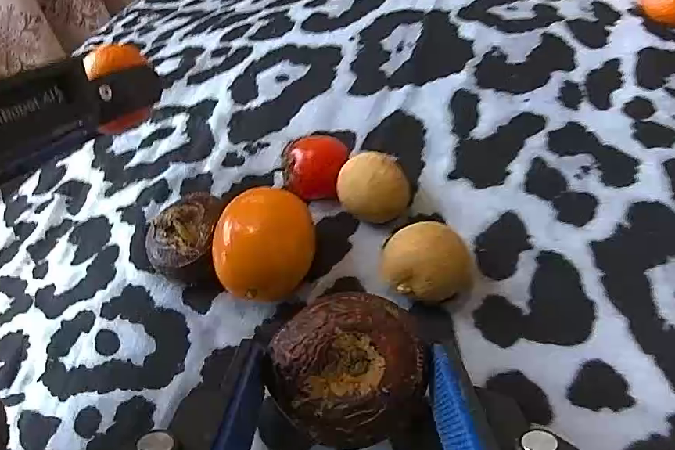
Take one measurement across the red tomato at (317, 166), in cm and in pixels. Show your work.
True size ≈ 2.7 cm
Opposite edges: (316, 201), (318, 134)
Apparent size = √((318 − 316)² + (201 − 134)²) = 67 px
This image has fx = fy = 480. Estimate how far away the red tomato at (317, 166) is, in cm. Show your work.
Depth = focal length × true size / apparent size = 480 × 2.7 / 67 = 19.3 cm
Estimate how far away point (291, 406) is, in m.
0.11
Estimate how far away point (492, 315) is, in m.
0.15
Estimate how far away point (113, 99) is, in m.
0.16
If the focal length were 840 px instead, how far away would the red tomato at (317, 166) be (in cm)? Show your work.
Depth = focal length × true size / apparent size = 840 × 2.7 / 67 = 33.9 cm
